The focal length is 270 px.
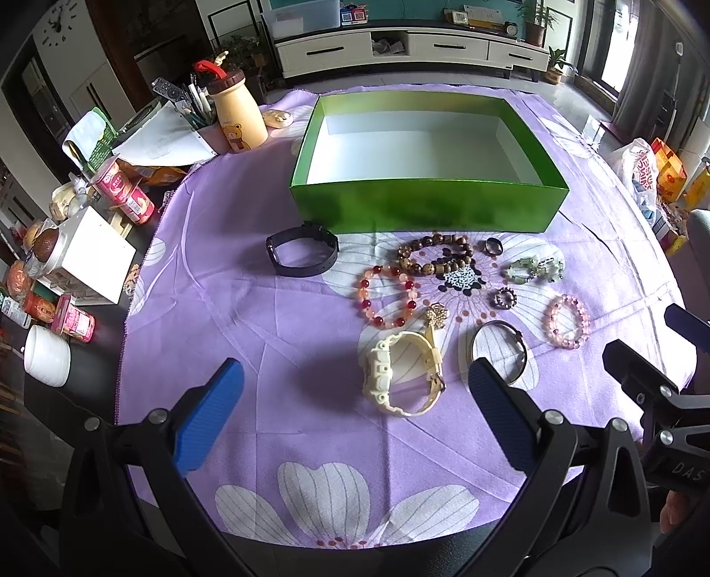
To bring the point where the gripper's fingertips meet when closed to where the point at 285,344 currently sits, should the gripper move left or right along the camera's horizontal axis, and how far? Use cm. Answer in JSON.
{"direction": "left", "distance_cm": 6.3}

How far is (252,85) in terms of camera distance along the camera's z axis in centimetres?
126.7

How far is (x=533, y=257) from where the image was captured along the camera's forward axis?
0.805ft

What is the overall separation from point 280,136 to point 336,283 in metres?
0.30

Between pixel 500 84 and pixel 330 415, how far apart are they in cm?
217.5

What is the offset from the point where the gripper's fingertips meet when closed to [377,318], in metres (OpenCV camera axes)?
(0.020, -0.003, 0.104)

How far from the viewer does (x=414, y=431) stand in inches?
7.51

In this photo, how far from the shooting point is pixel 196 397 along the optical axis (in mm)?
77

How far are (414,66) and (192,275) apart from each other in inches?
77.25

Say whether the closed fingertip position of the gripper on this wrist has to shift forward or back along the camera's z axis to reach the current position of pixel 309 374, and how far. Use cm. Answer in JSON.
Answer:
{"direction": "forward", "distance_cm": 9.2}

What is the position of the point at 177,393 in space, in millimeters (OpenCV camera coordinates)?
(-183, 116, 221)

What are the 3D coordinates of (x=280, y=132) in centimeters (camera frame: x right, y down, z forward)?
(-13.0, -25.9, 41.4)

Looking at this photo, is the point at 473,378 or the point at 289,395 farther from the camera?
the point at 289,395

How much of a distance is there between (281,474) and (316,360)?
0.11 meters

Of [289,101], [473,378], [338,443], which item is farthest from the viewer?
[289,101]

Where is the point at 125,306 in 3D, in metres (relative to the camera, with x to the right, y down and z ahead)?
(-0.326, 0.036, 0.286)

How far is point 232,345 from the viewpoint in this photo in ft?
0.79

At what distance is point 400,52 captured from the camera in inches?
52.91

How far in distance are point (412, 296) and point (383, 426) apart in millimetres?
116

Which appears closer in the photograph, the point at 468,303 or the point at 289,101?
the point at 468,303

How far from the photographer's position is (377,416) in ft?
0.66

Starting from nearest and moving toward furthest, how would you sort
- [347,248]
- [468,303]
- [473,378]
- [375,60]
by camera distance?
[473,378] < [468,303] < [347,248] < [375,60]

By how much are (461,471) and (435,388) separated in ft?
0.26

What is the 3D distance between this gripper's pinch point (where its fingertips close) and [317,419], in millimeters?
112

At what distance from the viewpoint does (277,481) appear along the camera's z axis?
0.582 ft

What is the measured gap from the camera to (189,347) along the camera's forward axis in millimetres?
245

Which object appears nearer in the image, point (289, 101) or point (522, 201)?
point (522, 201)
